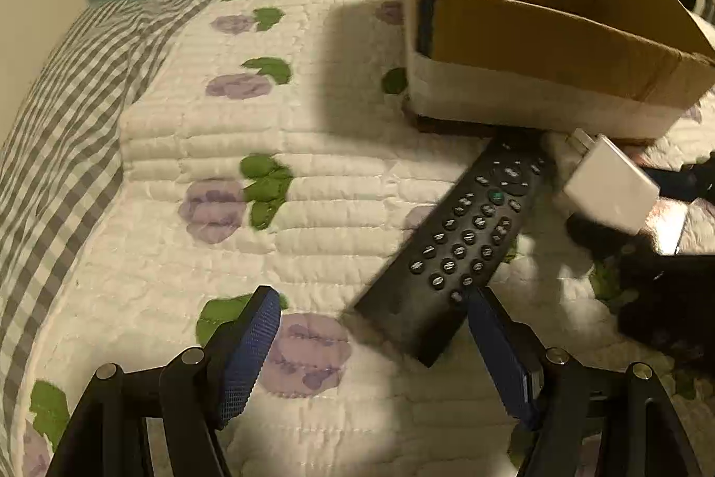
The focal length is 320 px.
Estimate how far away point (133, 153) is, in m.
0.17
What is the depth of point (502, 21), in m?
0.12
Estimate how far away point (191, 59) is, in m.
0.22
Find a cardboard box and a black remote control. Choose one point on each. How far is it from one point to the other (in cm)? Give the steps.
Cardboard box: pixel (542, 22), depth ≈ 11.3 cm
Black remote control: pixel (452, 247), depth ≈ 14.7 cm
Difference across the image ≈ 10.9 cm
Depth difference = 14.7 - 11.3 = 3.4 cm
Distance = √(difference across the image² + depth difference²) = √(10.9² + 3.4²) = 11.4 cm
